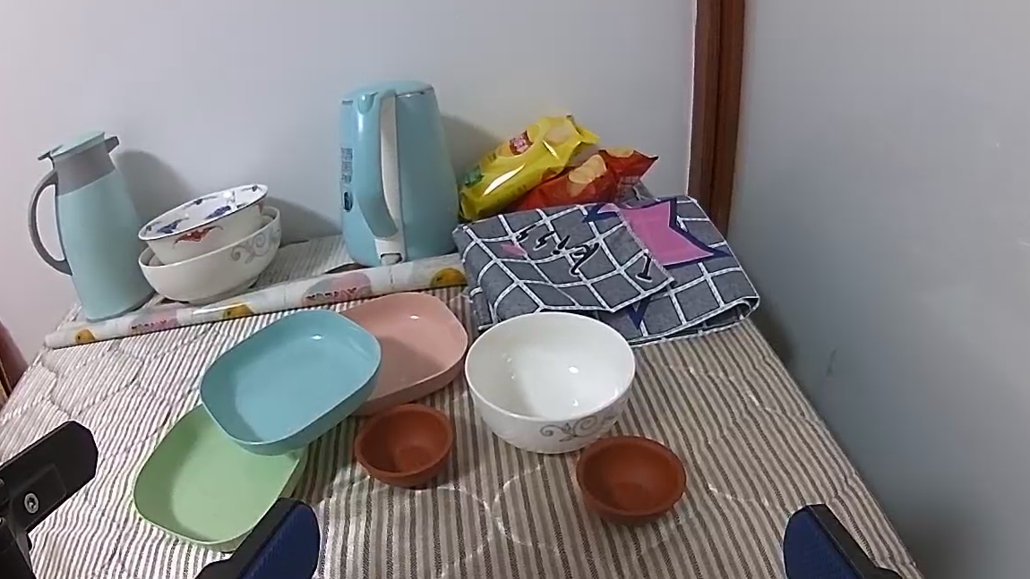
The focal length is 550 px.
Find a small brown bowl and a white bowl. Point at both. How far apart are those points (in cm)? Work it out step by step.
Small brown bowl: pixel (631, 479), depth ≈ 36.7 cm
White bowl: pixel (547, 378), depth ≈ 43.7 cm
Offset across the image ≈ 8.8 cm
Depth offset = 43.7 − 36.7 = 7.0 cm
Distance = √(offset across the image² + depth offset²) = √(8.8² + 7.0²) = 11.2 cm
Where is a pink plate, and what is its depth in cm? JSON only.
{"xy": [423, 341], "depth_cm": 50.8}
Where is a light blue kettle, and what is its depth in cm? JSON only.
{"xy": [398, 180], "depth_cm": 54.8}
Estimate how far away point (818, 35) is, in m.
0.471
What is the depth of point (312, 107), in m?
0.621
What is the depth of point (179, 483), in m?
0.366
